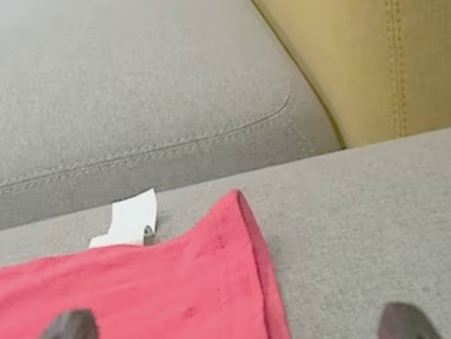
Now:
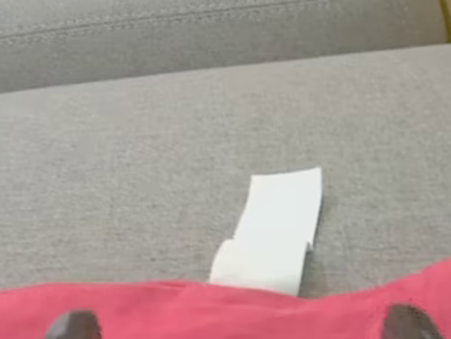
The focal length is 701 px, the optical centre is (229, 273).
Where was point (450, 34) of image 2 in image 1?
[340, 147]
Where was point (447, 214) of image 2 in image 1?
[313, 274]
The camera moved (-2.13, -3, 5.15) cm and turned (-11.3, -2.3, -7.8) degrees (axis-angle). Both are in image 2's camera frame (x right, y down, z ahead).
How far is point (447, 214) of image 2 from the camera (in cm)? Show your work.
Same point in image 1: (313, 274)
Lens distortion: small
Corrected for the turn = (313, 274) rotated by (11.3, 2.3, 7.8) degrees = (352, 148)
Parallax in x = 352 - 447 = -95 px
Pixels from centre = 352 - 229 = 123 px
Depth = (focal length · move right - pixels from centre · move ahead) / parallax = (701 · (-2.13) - 123 · 5.15) / (-95) = (-1493.13 - 633.45) / (-95) = -2126.58 / (-95) = 22.4 cm
